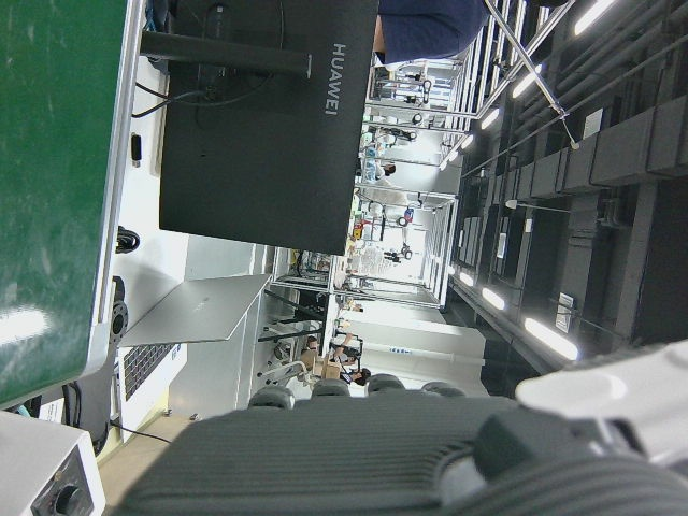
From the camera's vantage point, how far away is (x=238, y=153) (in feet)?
2.656

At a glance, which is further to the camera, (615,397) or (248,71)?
(248,71)

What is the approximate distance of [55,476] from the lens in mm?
487

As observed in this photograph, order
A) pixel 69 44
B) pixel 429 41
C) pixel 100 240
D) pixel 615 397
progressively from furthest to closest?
pixel 429 41 → pixel 100 240 → pixel 69 44 → pixel 615 397

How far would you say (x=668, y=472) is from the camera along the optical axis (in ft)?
0.233

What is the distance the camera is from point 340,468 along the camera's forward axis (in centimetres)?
8.6

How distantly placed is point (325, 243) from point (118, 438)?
0.536 metres

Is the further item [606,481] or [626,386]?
[626,386]

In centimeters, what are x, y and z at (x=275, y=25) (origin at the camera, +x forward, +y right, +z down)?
(77.2, -10.8, -36.7)

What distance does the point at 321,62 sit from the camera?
765 mm

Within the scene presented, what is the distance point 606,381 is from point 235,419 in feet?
0.237

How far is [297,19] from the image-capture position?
76.1 centimetres

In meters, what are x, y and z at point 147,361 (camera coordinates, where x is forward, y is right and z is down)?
(0.985, -0.391, 0.198)

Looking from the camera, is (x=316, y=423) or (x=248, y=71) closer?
(x=316, y=423)

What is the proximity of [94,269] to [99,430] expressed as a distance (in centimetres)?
61.7

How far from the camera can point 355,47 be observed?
756 millimetres

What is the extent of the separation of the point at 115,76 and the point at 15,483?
1.143ft

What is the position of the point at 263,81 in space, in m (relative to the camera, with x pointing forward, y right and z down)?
(0.768, -0.126, -0.278)

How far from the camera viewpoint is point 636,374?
0.309 feet

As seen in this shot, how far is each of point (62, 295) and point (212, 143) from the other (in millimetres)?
533

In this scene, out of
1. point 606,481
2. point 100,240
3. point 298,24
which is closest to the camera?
point 606,481

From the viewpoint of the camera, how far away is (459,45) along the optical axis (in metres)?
1.222

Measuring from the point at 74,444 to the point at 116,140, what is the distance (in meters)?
0.308
